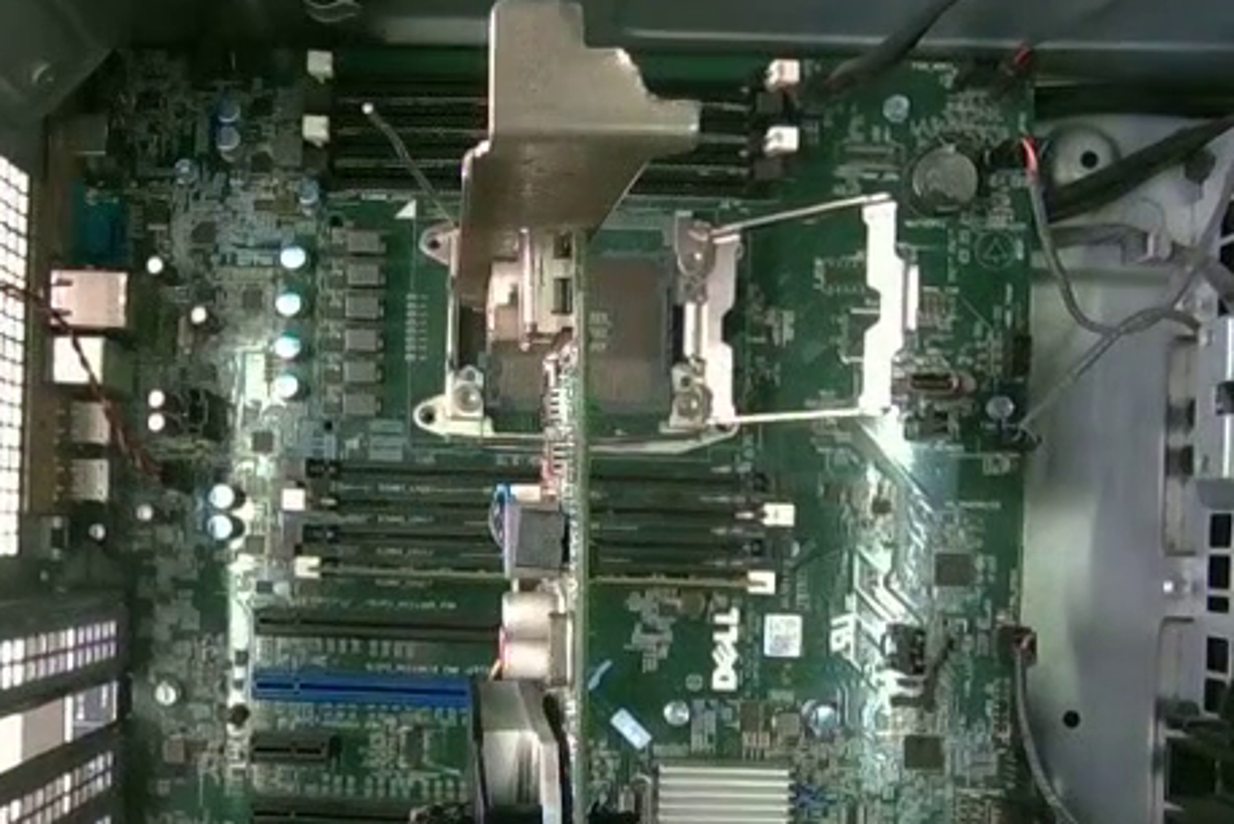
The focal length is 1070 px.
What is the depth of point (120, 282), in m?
0.315
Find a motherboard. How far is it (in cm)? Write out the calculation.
Location: (806, 282)
Opposite edges: (70, 501), (1018, 505)
Apparent span = √((1018 − 70)² + (505 − 501)²) = 948 px
True span ≈ 29.9 cm
Distance from the camera = focal length × true span ÷ apparent span = 1070 × 29.9 ÷ 948 = 33.7 cm
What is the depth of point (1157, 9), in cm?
30.4
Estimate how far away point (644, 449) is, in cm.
33.8
